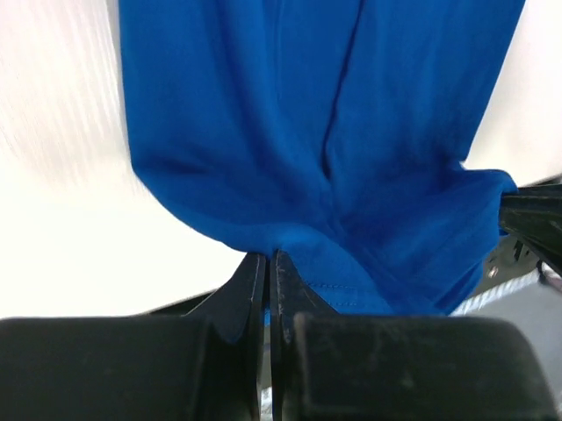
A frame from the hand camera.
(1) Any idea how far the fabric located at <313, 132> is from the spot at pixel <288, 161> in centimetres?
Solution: roughly 2.7 cm
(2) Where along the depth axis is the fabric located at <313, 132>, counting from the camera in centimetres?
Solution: The camera is 22.2 cm from the fabric located at <313, 132>.
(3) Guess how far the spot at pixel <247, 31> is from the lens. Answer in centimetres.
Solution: The depth is 17.7 cm.
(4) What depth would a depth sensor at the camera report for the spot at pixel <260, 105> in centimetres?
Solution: About 19.4 cm.
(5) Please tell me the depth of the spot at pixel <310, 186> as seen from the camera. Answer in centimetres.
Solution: About 22.0 cm.
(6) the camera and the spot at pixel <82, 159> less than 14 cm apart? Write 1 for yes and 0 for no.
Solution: 0
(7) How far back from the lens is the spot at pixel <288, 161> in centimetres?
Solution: That's 20.9 cm.
